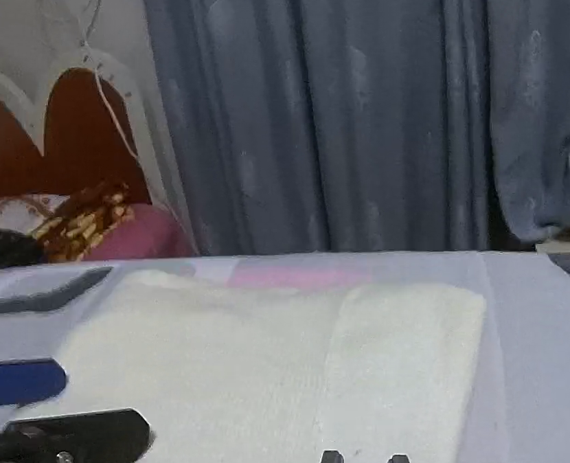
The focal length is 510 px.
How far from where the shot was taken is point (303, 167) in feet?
3.812

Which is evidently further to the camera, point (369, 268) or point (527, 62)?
point (527, 62)

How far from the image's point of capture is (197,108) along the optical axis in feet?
3.884

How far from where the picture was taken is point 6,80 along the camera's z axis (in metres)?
1.352

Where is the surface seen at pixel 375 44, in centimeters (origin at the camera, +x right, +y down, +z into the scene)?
(17.7, -40.5, 103.3)

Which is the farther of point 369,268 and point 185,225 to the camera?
point 185,225

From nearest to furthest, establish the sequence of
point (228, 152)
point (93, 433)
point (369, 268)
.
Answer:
1. point (93, 433)
2. point (369, 268)
3. point (228, 152)

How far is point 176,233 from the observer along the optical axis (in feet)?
4.450

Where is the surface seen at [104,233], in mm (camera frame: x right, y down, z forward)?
(-455, -10, 1236)

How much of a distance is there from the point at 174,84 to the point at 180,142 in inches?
5.72

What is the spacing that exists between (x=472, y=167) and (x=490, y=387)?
3.107 feet

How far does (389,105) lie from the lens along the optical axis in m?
1.082

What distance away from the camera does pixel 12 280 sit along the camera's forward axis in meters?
0.402

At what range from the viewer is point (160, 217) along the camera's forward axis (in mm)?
1340

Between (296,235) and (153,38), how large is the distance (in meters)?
0.601

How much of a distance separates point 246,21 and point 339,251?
57.8 centimetres

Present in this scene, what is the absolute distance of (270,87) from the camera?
43.17 inches

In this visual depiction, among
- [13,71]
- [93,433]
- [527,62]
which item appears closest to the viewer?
[93,433]

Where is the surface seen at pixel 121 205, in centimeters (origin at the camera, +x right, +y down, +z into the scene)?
(-43.2, -8.3, 130.7)

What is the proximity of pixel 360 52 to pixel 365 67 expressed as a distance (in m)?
0.035

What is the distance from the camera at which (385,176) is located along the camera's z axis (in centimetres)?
114.1

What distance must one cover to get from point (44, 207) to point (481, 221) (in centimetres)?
108.5

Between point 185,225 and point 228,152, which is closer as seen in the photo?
point 228,152
